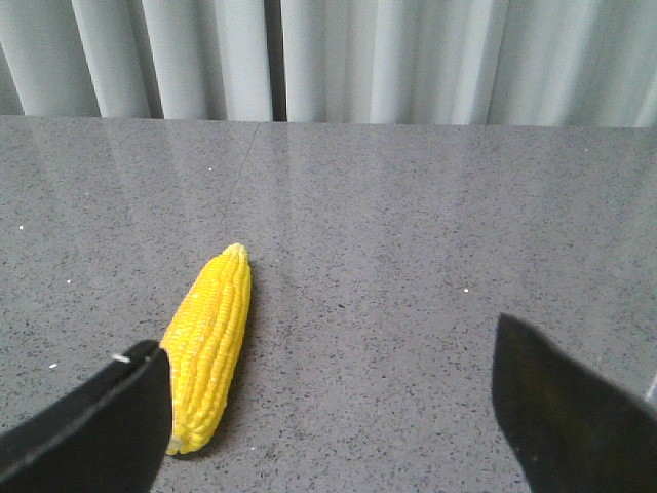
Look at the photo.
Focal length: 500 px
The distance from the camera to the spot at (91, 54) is 664 millimeters.
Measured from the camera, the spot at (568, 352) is 372 millimeters away.
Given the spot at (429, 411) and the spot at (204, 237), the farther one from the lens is the spot at (204, 237).
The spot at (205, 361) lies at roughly 308 millimeters from the camera.
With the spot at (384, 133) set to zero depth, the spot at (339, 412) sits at -343 millimeters.
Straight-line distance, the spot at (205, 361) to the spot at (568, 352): 258 millimeters.
